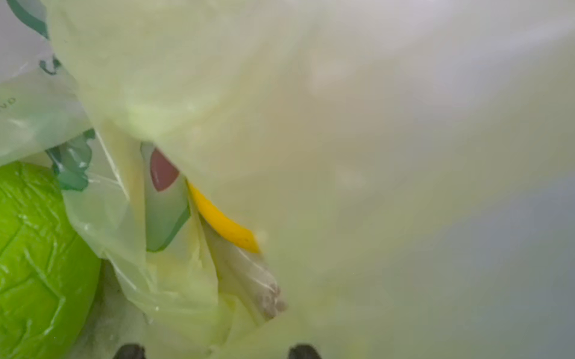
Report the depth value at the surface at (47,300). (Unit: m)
0.138

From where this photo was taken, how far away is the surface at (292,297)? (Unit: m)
0.183

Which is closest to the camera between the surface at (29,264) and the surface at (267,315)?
surface at (29,264)

